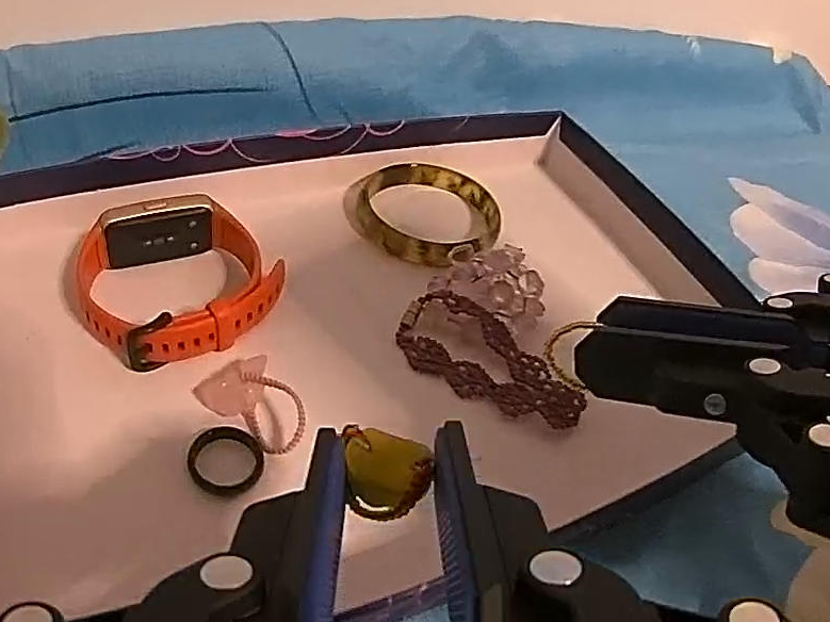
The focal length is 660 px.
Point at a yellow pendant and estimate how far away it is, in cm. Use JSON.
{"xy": [388, 473], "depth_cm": 12.0}
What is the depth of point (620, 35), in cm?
41.1
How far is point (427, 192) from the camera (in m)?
0.30
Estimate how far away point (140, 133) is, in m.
0.30
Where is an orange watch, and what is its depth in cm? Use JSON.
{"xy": [175, 228], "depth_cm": 23.1}
